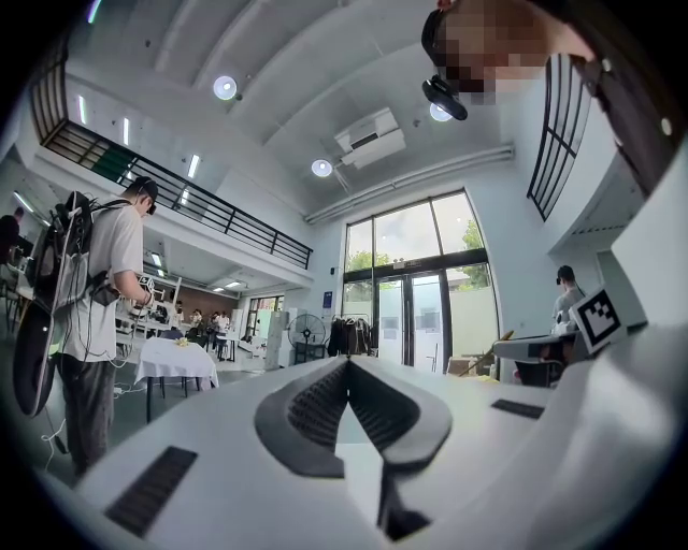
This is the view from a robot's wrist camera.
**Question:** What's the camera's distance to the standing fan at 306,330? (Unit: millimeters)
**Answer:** roughly 3275mm

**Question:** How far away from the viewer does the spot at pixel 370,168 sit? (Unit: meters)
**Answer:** roughly 4.466m

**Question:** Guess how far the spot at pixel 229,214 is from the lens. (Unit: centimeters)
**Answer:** roughly 330.7cm

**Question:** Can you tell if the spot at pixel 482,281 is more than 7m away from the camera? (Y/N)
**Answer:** N

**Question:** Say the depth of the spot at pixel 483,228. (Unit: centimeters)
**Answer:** roughly 271.7cm

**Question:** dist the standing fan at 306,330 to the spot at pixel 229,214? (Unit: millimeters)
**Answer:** roughly 3308mm

